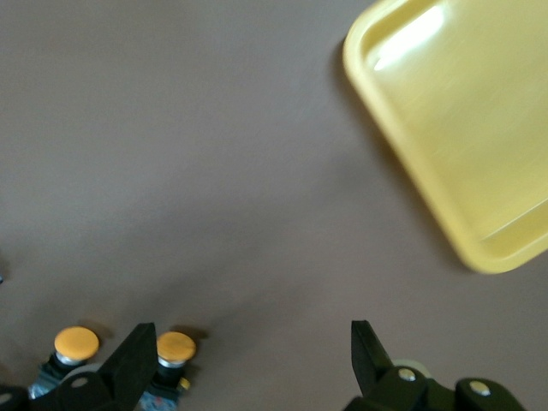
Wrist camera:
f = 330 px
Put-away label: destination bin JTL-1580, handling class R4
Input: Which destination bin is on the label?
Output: JTL-1580
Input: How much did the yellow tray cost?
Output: Can't tell from the photo.
Input: I'd like the distance from the camera to the point at pixel [76, 346]. Reply in plain English.
Output: 315 millimetres.
Input: What is the true 3D distance from the spot at [110, 68] to the spot at [531, 209]? Reply in plain English.
Output: Estimated: 422 millimetres.
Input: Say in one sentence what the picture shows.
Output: A yellow tray-like container and two small items with round orange-yellow tops sit on a plain grey surface, with black gripper parts along the bottom edge.
Input: What's the spatial distance between the spot at [56, 259] and the spot at [187, 278]? Reply in plain English.
Output: roughly 133 millimetres
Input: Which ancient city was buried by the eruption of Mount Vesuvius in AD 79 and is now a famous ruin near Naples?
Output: The city was Pompeii.
Input: How far does the spot at [396, 20] sit from the point at pixel [76, 346]? Reply in plain English.
Output: It's about 418 millimetres.
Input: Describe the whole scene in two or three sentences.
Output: The camera looks down at a mostly bare grey surface, with part of a shiny yellow tray-like container at the upper right. Two small objects with round orange-yellow tops are at the lower left. Black gripper parts reach in from the bottom edge, and the image is slightly blurry.
